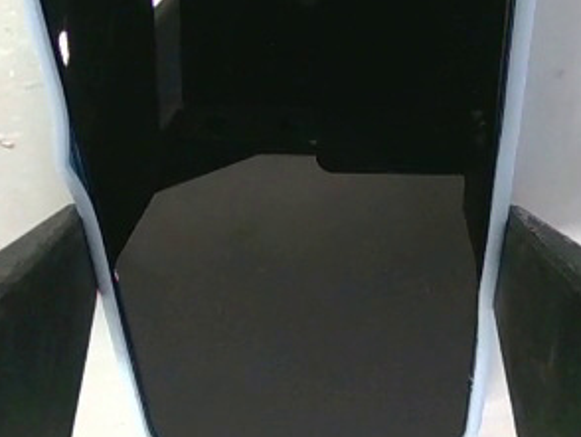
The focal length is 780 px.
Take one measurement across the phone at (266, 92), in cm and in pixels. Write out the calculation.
Physical size ≈ 7.7 cm
Edge pixels: (53, 99), (523, 85)
Apparent size = √((523 − 53)² + (99 − 85)²) = 470 px
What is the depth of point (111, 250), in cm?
14.3
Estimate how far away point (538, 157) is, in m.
0.144
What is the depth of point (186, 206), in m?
0.138
